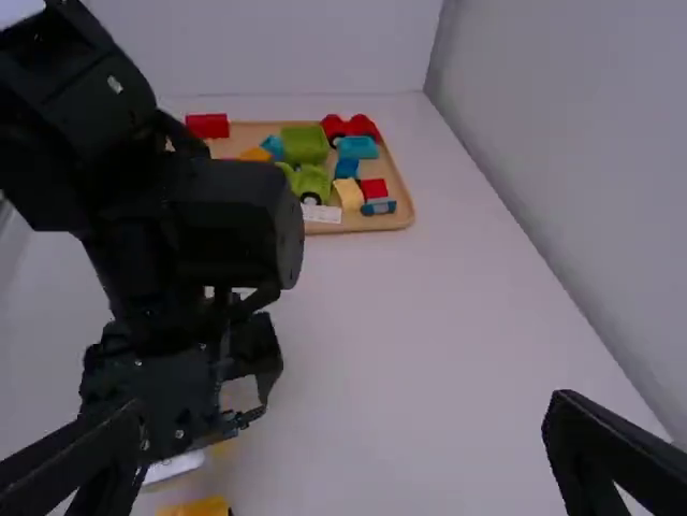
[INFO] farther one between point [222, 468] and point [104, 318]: point [104, 318]
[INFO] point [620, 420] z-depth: 7.5 cm
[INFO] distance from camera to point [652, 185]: 42.5 cm
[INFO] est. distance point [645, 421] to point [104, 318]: 55.2 cm
